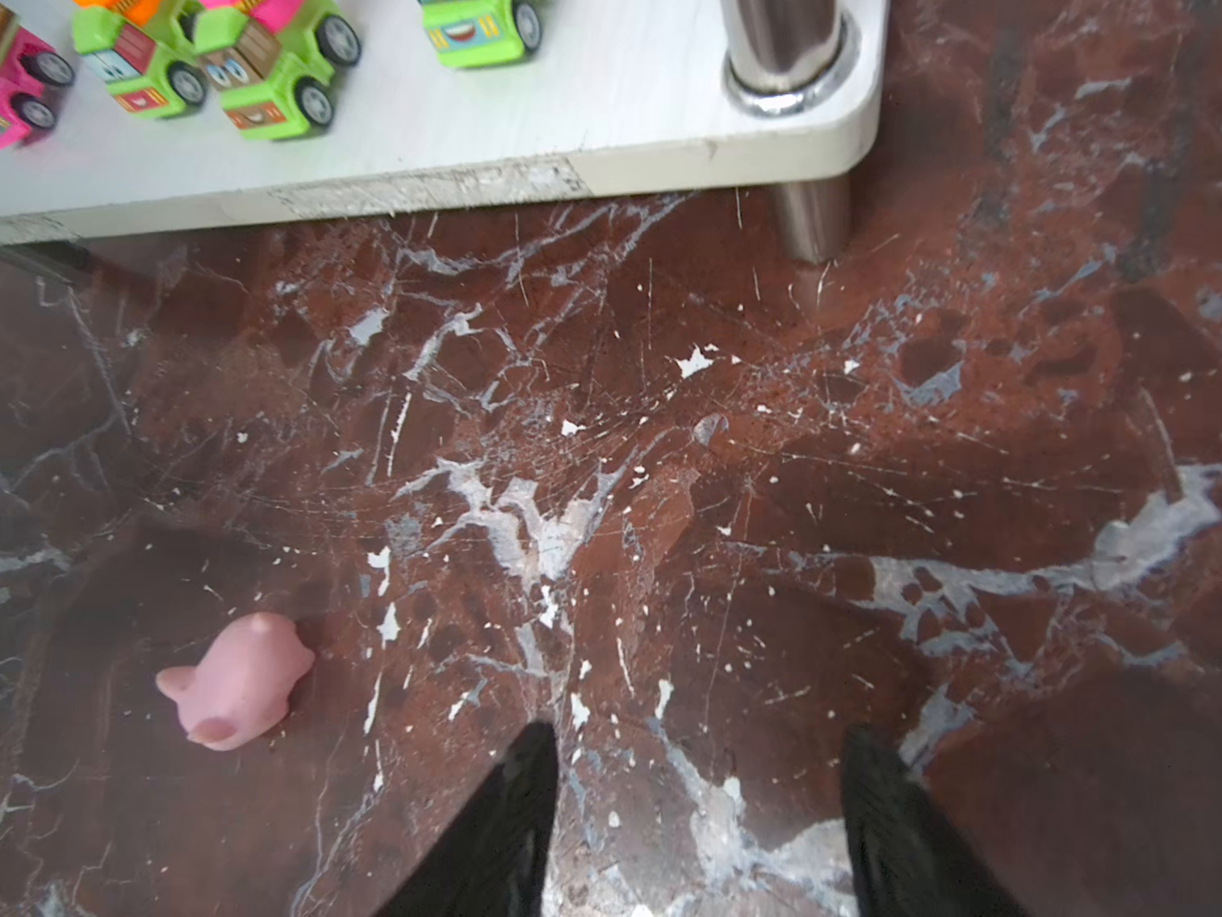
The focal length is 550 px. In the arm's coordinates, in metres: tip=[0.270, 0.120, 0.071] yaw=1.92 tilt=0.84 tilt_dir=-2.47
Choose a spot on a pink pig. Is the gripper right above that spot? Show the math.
Pink pig: pixel (230, 692)
Going straight down, the gripper lands at: (762, 701)
Error right in the image ~ -0.177 m
Error up in the image ~ -0.001 m
Image right, in the arm's axes = (cos(yaw), sin(yaw)) = (cos(1.92), sin(1.92)) = (-0.342, 0.940)
Image up, in the arm's axes = (-sin(yaw), cos(yaw)) = (-0.940, -0.342)
Move = error right * image right + error up * image up = -0.177 * (-0.342, 0.940) + (-0.001) * (-0.940, -0.342) = (0.061, -0.166) m
New position = tip + move = (0.270, 0.120) + (0.061, -0.166) = (0.331, -0.046) m
Distance to move = sqrt(0.061**2 + (-0.166)**2) = 0.177 m
Lined up (within 0.02 m)? 0.177 >= 0.02, so no
